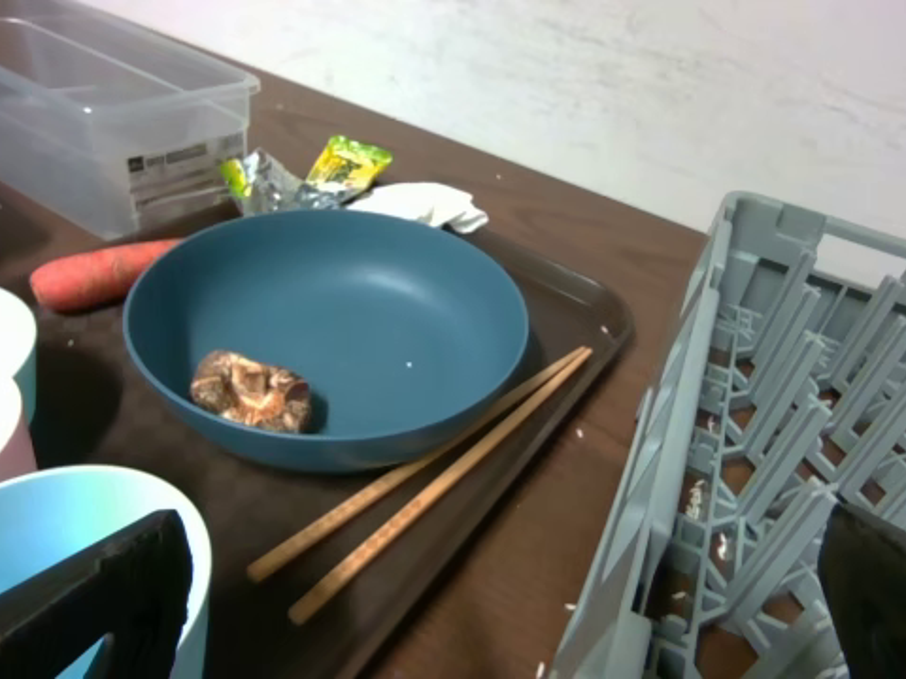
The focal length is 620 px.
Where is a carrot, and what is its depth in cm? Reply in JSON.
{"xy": [82, 281], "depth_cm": 33.9}
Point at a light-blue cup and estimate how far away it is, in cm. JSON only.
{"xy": [21, 525], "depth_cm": 16.9}
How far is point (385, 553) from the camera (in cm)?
26.4
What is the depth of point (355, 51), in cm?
68.5
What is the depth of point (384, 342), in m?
0.370
